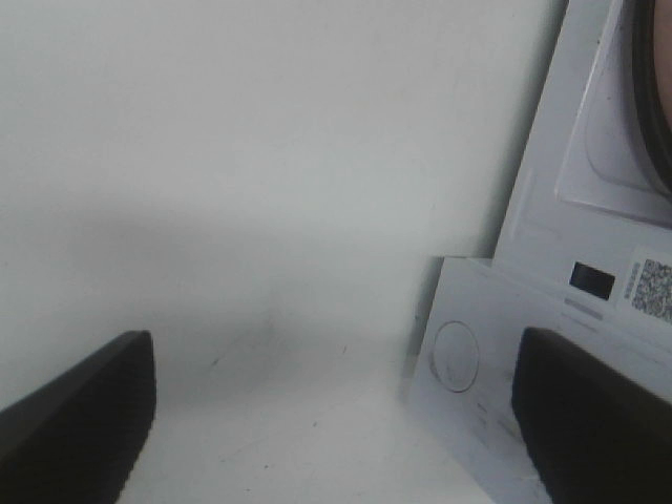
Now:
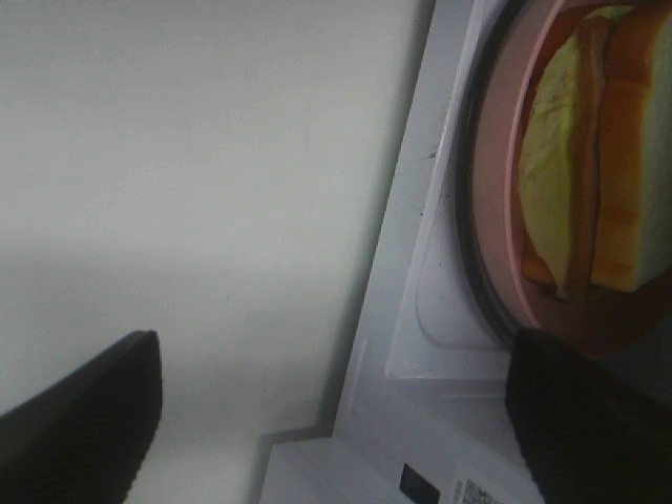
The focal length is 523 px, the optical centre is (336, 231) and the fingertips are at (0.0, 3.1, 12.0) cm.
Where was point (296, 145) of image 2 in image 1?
out of view
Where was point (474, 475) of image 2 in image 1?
[653, 254]
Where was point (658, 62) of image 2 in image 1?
out of view
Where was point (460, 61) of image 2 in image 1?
out of view
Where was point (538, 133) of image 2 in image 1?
out of view
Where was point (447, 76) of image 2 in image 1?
out of view
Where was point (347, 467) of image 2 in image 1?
[516, 273]
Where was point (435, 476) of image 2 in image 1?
[609, 265]
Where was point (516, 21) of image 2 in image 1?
out of view
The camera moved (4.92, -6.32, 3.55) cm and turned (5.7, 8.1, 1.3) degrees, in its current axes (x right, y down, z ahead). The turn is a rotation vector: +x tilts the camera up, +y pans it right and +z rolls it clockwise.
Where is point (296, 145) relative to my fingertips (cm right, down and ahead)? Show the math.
In image 1: out of view, so can't triangulate
Estimated depth ≈ 25.6 cm
Right of the camera = (x − centre x) × depth / focal length = (296 − 336) × 25.6 / 523 = -2.0 cm
Down from the camera = (y − centre y) × depth / focal length = (145 − 231) × 25.6 / 523 = -4.2 cm
Offset = (right, down, depth) − fingertips = (-2.0, -4.2, 25.6) − (0.0, 3.1, 12.0) = (-2.0, -7.3, 13.6) cm
Between the fingers? no
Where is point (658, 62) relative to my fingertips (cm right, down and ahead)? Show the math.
In image 1: out of view, so can't triangulate
Estimated depth ≈ 24.7 cm
Right of the camera ≈ 15.0 cm
Down from the camera ≈ -7.9 cm
Offset = (right, down, depth) − fingertips = (15.0, -7.9, 24.7) − (0.0, 3.1, 12.0) = (15.0, -11.0, 12.7) cm
Between the fingers? no
